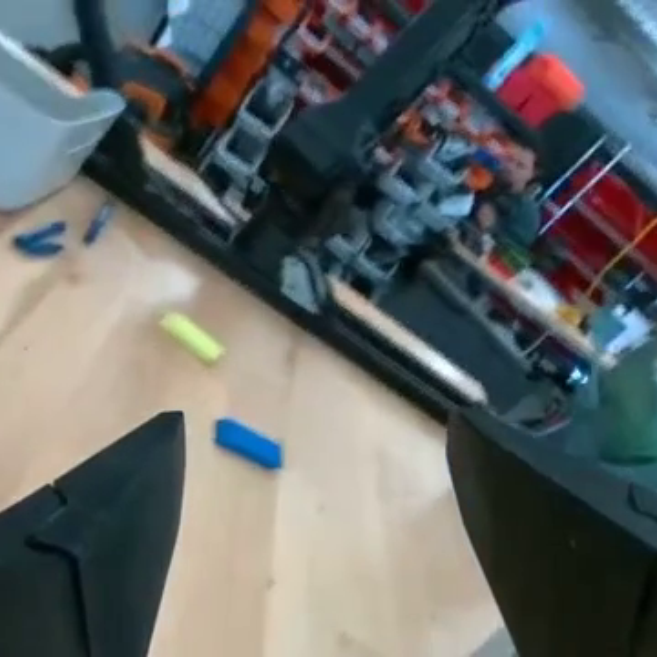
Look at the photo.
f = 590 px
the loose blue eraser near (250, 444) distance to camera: 15.1 inches.
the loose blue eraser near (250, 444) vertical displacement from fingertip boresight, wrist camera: Down by 5.8 inches.
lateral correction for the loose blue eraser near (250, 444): Left.
